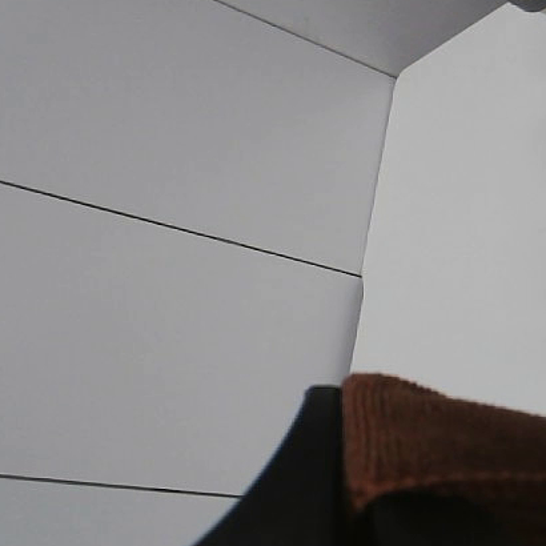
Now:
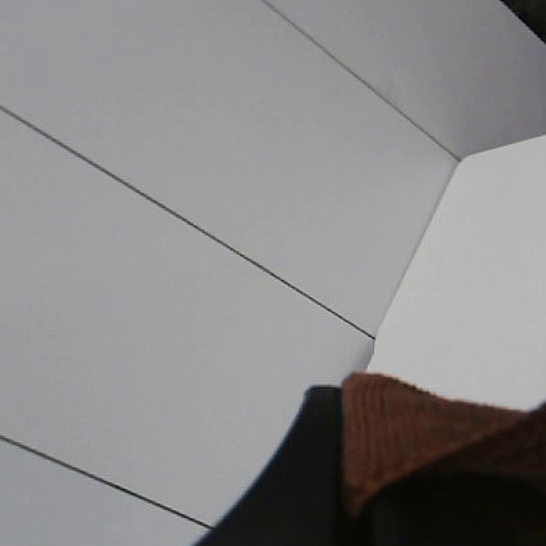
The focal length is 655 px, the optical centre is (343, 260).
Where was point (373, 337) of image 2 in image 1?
[359, 275]
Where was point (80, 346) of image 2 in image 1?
[77, 368]
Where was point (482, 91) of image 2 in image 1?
[398, 0]
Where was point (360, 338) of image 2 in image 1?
[346, 281]
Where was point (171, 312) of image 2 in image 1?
[155, 310]
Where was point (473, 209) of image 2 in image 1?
[419, 123]
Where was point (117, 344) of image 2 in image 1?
[113, 355]
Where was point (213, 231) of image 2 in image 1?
[172, 219]
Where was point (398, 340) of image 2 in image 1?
[383, 271]
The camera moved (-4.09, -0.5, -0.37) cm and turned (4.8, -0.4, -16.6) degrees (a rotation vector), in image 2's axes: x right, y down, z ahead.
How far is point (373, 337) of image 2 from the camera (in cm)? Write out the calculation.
Match in image 1: (359, 275)
Lens distortion: small
Without the rotation = (359, 275) rotated by (-4.8, 0.4, 16.6) degrees = (351, 334)
Disparity in x = 351 − 373 = -22 px
Pixels from centre = 351 − 343 = 8 px
Depth = (focal length × move right − pixels from centre × move ahead) / disparity = (655 × (-4.09) − 8 × (-0.37)) / (-22) = (-2678.95 − (-2.96)) / (-22) = -2675.99 / (-22) = 121.6 cm
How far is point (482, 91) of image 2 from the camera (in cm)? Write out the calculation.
Match in image 1: (398, 0)
Lens distortion: small
Without the rotation = (398, 0) rotated by (-4.8, 0.4, 16.6) degrees = (463, 87)
Disparity in x = 463 − 482 = -19 px
Pixels from centre = 463 − 343 = 120 px
Depth = (focal length × move right − pixels from centre × move ahead) / disparity = (655 × (-4.09) − 120 × (-0.37)) / (-19) = (-2678.95 − (-44.4)) / (-19) = -2634.55 / (-19) = 138.7 cm
